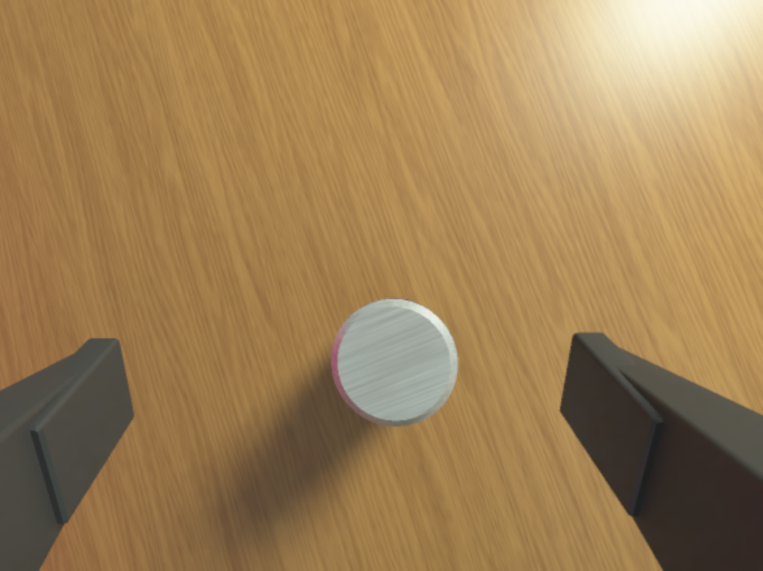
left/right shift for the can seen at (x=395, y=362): Right by 1.0 in
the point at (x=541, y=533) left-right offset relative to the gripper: Right by 5.5 in
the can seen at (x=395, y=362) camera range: 9.6 in
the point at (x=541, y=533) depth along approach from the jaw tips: 6.8 in
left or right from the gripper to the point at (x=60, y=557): Left
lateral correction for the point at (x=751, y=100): Right by 11.7 in
